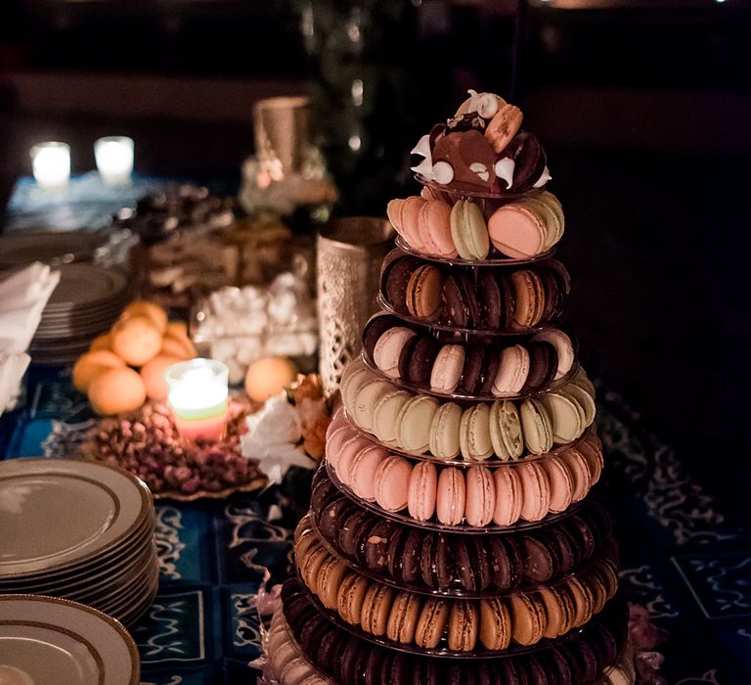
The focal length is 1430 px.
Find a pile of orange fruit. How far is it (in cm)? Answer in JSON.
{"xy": [132, 359], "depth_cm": 152.6}
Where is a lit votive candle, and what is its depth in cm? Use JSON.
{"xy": [198, 397], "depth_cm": 141.6}
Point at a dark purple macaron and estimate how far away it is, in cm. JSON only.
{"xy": [397, 278], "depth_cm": 106.2}
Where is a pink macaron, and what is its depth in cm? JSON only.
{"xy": [479, 496], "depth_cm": 104.3}
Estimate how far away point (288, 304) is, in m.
1.557
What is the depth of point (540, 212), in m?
1.032
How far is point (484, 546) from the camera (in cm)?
106.1
